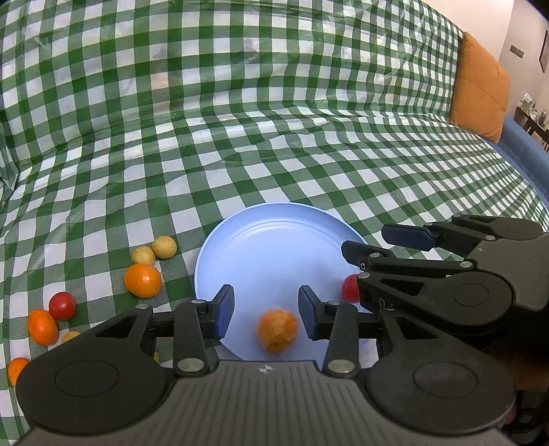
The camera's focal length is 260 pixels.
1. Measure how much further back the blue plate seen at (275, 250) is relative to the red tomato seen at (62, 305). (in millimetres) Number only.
103
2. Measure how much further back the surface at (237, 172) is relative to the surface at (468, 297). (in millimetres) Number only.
287
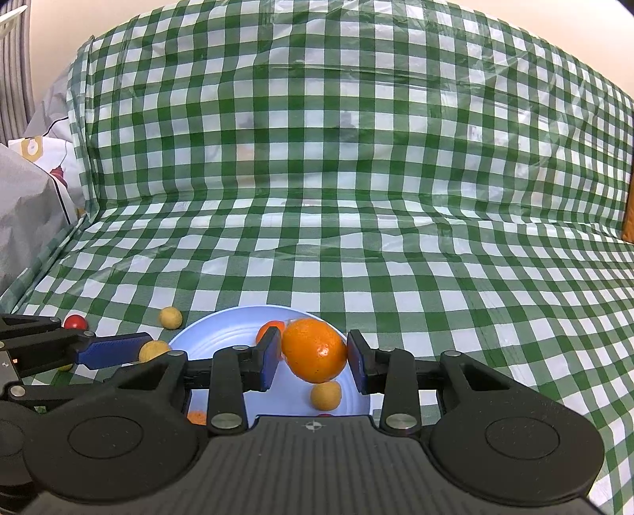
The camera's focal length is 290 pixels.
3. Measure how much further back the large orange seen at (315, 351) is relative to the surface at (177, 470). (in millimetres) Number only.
91
